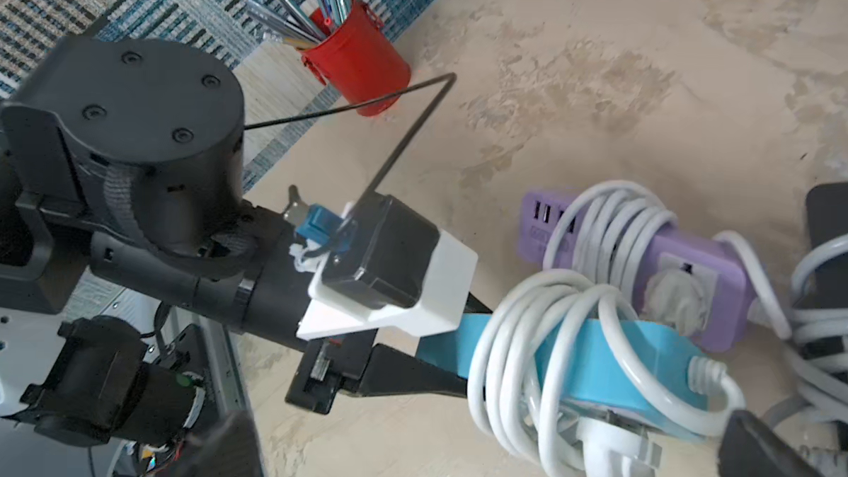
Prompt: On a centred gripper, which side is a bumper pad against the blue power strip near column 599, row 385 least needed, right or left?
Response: left

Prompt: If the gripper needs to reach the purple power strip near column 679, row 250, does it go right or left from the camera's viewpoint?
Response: right

